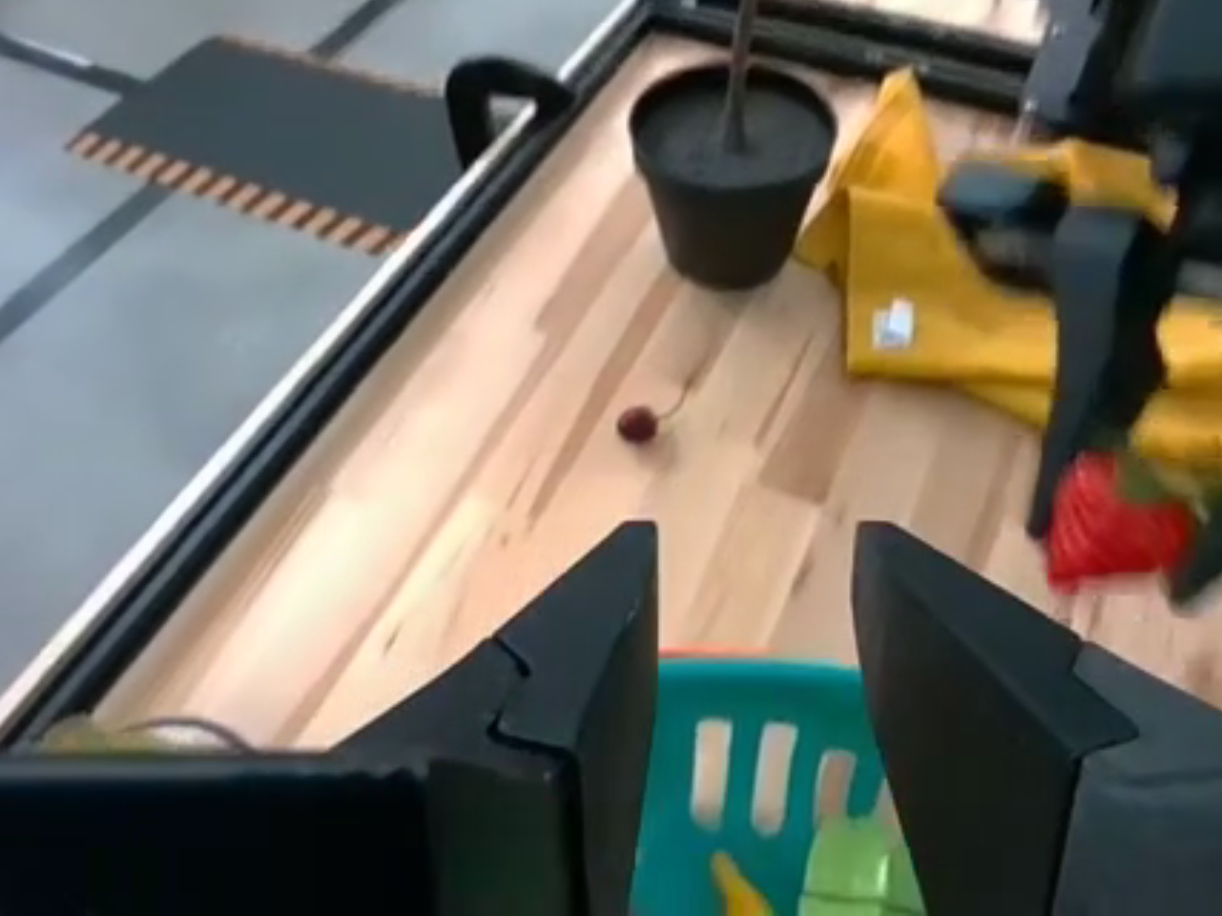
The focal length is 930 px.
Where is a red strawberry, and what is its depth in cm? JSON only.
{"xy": [1123, 528], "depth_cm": 21.5}
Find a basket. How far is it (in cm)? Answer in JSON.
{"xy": [768, 768], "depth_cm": 41.0}
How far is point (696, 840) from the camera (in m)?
0.39
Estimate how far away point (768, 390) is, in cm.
54.2
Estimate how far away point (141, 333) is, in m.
1.69
